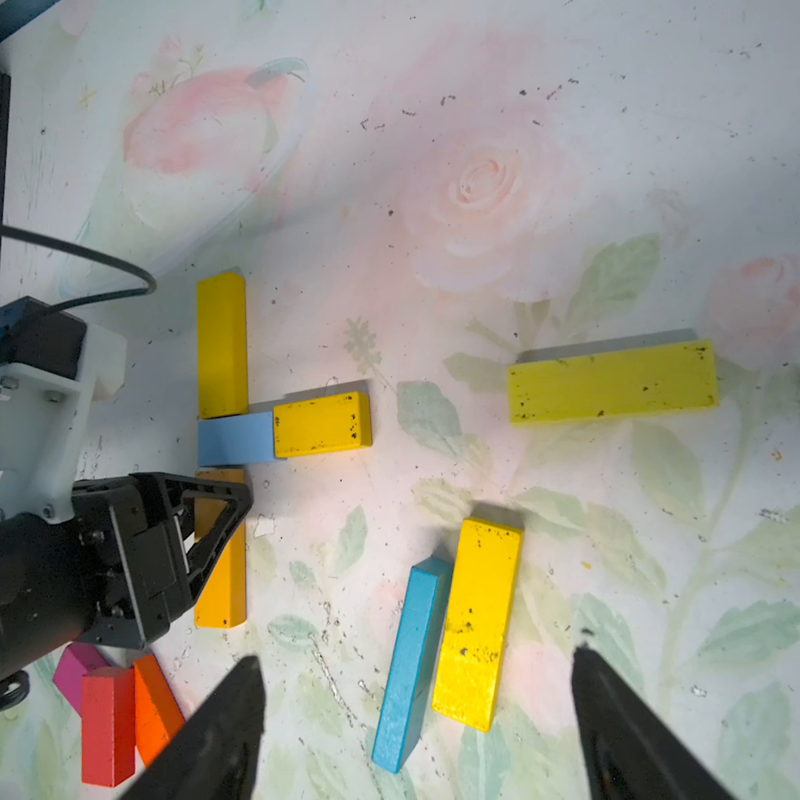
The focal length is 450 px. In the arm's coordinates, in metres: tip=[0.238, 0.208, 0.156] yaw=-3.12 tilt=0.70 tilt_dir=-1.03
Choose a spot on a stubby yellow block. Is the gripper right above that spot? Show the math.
Stubby yellow block: pixel (487, 559)
Going straight down, the gripper lands at: (512, 560)
Error right in the picture: about -0.012 m
Error up in the picture: about -0.001 m
Picture right, in the arm's axes = (cos(yaw), sin(yaw)) = (cos(-3.12), sin(-3.12)) = (-1.000, -0.022)
Picture up, in the arm's axes = (-sin(yaw), cos(yaw)) = (0.022, -1.000)
Move = error right * picture right + error up * picture up = -0.012 * (-1.000, -0.022) + (-0.001) * (0.022, -1.000) = (0.012, 0.001) m
New position = tip + move = (0.238, 0.208) + (0.012, 0.001) = (0.250, 0.209) m
Distance to move = sqrt(0.012^2 + 0.001^2) = 0.012 m
Lined up (within 0.02 m)? 0.012 < 0.02, so yes
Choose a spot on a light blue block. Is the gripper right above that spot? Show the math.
Light blue block: pixel (234, 440)
Going straight down, the gripper lands at: (512, 560)
Error right in the picture: about -0.171 m
Error up in the picture: about 0.057 m
Picture right, in the arm's axes = (cos(yaw), sin(yaw)) = (cos(-3.12), sin(-3.12)) = (-1.000, -0.022)
Picture up, in the arm's axes = (-sin(yaw), cos(yaw)) = (0.022, -1.000)
Move = error right * picture right + error up * picture up = -0.171 * (-1.000, -0.022) + 0.057 * (0.022, -1.000) = (0.172, -0.053) m
New position = tip + move = (0.238, 0.208) + (0.172, -0.053) = (0.410, 0.155) m
Distance to move = sqrt(0.172^2 + (-0.053)^2) = 0.180 m
Lined up (within 0.02 m)? 0.180 >= 0.02, so no
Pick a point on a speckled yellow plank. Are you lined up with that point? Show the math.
Speckled yellow plank: pixel (318, 426)
Going straight down, the gripper lands at: (512, 560)
Error right in the picture: about -0.109 m
Error up in the picture: about 0.063 m
Picture right, in the arm's axes = (cos(yaw), sin(yaw)) = (cos(-3.12), sin(-3.12)) = (-1.000, -0.022)
Picture up, in the arm's axes = (-sin(yaw), cos(yaw)) = (0.022, -1.000)
Move = error right * picture right + error up * picture up = -0.109 * (-1.000, -0.022) + 0.063 * (0.022, -1.000) = (0.110, -0.061) m
New position = tip + move = (0.238, 0.208) + (0.110, -0.061) = (0.348, 0.147) m
Distance to move = sqrt(0.110^2 + (-0.061)^2) = 0.126 m
Lined up (within 0.02 m)? 0.126 >= 0.02, so no
